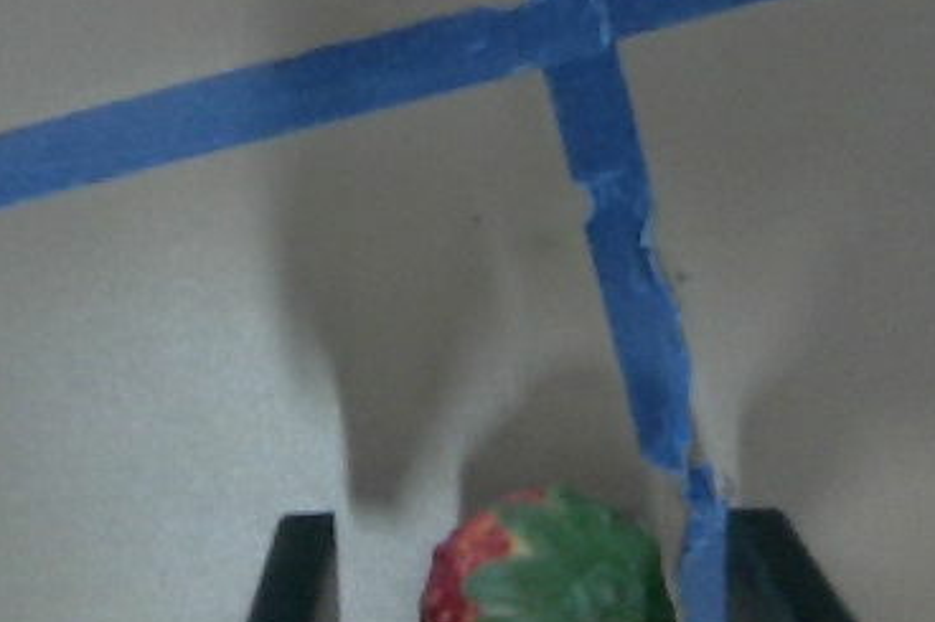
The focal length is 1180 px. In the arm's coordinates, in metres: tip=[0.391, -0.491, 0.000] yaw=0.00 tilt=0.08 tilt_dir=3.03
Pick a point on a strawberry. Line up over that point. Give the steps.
Strawberry: pixel (547, 613)
Going straight down, the gripper lands at: (530, 578)
Offset right in the picture ~ 0.003 m
Offset up in the picture ~ 0.003 m
Picture right, in the arm's axes = (cos(yaw), sin(yaw)) = (cos(0.00), sin(0.00)) = (1.000, 0.000)
Picture up, in the arm's axes = (-sin(yaw), cos(yaw)) = (0.000, 1.000)
Move = offset right * picture right + offset up * picture up = 0.003 * (1.000, 0.000) + 0.003 * (0.000, 1.000) = (0.003, 0.003) m
New position = tip + move = (0.391, -0.491) + (0.003, 0.003) = (0.394, -0.488) m
Length of the move = sqrt(0.003**2 + 0.003**2) = 0.004 m
Lined up to begin with (within 0.02 m)? 0.004 < 0.02, so yes
